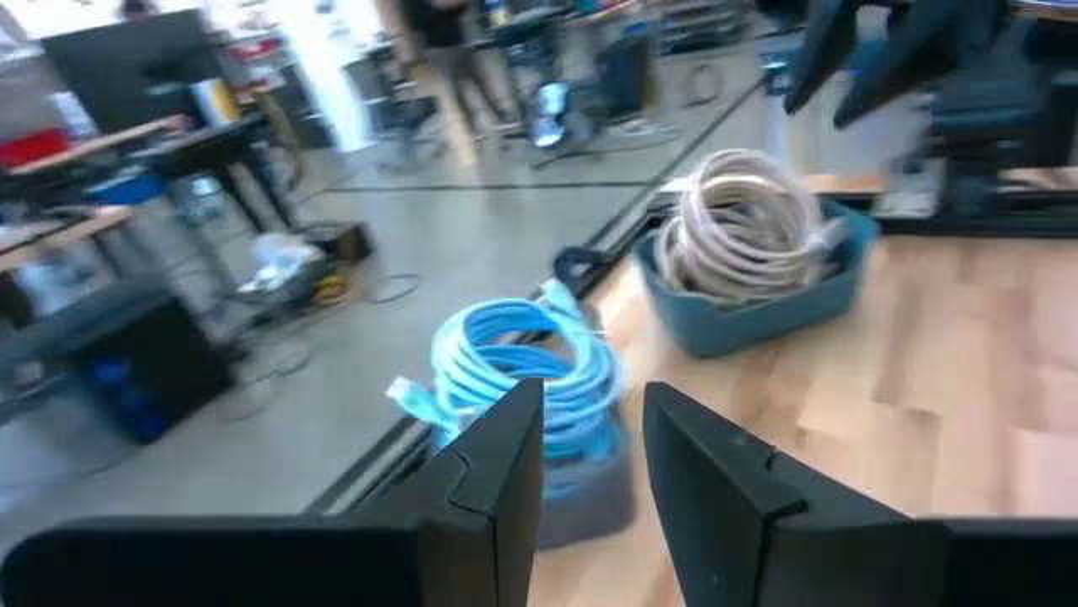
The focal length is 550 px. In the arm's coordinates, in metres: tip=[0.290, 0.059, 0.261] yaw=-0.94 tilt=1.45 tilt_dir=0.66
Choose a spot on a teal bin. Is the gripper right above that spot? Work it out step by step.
Teal bin: pixel (713, 331)
Where the gripper would land: below the image
Offset right in the image ~ 0.105 m
Offset up in the image ~ 0.341 m
Image right, in the arm's axes = (cos(yaw), sin(yaw)) = (cos(-0.94), sin(-0.94)) = (0.590, -0.808)
Image up, in the arm's axes = (-sin(yaw), cos(yaw)) = (0.808, 0.590)
Move = offset right * image right + offset up * image up = 0.105 * (0.590, -0.808) + 0.341 * (0.808, 0.590) = (0.337, 0.116) m
New position = tip + move = (0.290, 0.059) + (0.337, 0.116) = (0.627, 0.175) m
Length of the move = sqrt(0.337**2 + 0.116**2) = 0.356 m
Lined up (within 0.02 m)? 0.356 >= 0.02, so no
